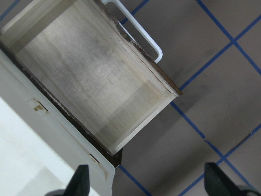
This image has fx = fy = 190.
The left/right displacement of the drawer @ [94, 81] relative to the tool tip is 9.4 cm left.
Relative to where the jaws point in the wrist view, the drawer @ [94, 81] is 7.0 cm up.
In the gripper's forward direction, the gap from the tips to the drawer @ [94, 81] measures 26.4 cm.
